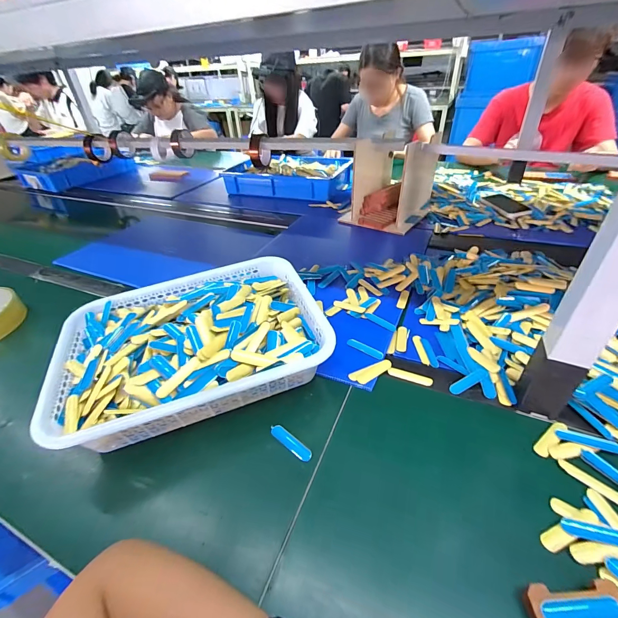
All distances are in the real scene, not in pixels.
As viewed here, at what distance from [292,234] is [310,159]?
578 mm

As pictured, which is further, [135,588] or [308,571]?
[308,571]

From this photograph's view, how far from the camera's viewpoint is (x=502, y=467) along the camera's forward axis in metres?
0.367

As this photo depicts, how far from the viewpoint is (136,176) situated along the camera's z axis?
64.15 inches

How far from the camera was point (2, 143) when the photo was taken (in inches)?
57.62

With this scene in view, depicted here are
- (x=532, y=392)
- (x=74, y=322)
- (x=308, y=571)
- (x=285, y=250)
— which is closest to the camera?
(x=308, y=571)

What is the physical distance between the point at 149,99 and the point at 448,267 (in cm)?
205.3

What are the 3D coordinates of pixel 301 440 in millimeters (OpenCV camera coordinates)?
(-10, 166, 405)

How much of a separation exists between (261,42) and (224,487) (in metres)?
2.025

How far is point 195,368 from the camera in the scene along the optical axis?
15.98 inches

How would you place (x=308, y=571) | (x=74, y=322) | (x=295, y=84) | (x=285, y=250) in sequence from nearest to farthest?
(x=308, y=571), (x=74, y=322), (x=285, y=250), (x=295, y=84)

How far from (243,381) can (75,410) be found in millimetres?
200

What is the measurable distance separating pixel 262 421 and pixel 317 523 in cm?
13.9

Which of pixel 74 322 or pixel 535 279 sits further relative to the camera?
pixel 535 279

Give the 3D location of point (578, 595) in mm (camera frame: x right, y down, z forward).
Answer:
(222, 236, 266)

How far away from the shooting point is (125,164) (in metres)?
1.581

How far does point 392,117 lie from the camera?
4.975 feet

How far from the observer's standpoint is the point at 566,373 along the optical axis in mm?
363

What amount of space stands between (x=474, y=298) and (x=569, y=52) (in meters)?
1.235

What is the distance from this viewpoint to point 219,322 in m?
0.445

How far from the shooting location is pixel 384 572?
29.5 centimetres

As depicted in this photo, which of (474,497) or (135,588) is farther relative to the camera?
(474,497)

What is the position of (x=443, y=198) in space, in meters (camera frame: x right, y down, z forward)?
(0.419, -0.342, 1.000)
